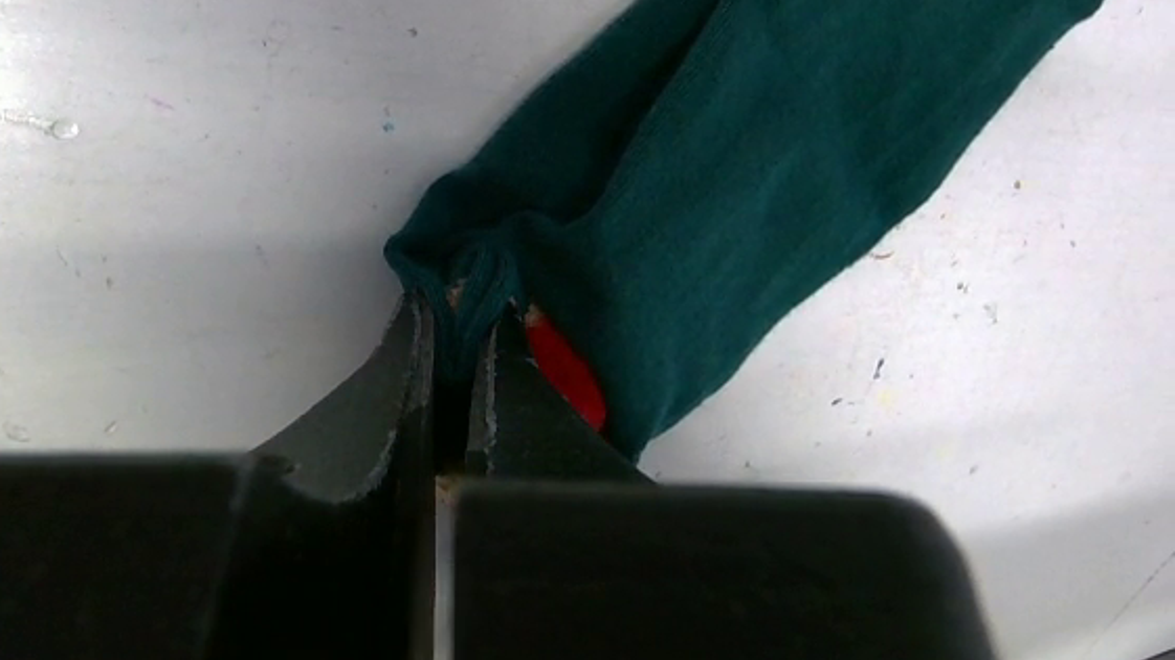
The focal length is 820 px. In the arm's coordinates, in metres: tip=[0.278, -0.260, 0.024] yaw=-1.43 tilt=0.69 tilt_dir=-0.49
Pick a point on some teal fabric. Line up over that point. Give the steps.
Teal fabric: pixel (794, 86)
Where the gripper would land: (438, 284)
Gap right in the image ~ 0.077 m
Gap up in the image ~ 0.036 m
Image right, in the arm's axes = (cos(yaw), sin(yaw)) = (cos(-1.43), sin(-1.43)) = (0.140, -0.990)
Image up, in the arm's axes = (-sin(yaw), cos(yaw)) = (0.990, 0.140)
Move = gap right * image right + gap up * image up = 0.077 * (0.140, -0.990) + 0.036 * (0.990, 0.140) = (0.046, -0.071) m
Goal = tip + move = (0.278, -0.260) + (0.046, -0.071) = (0.324, -0.331) m
Distance to move = sqrt(0.046**2 + (-0.071)**2) = 0.085 m
Lined up already (within 0.02 m)? 0.085 >= 0.02, so no
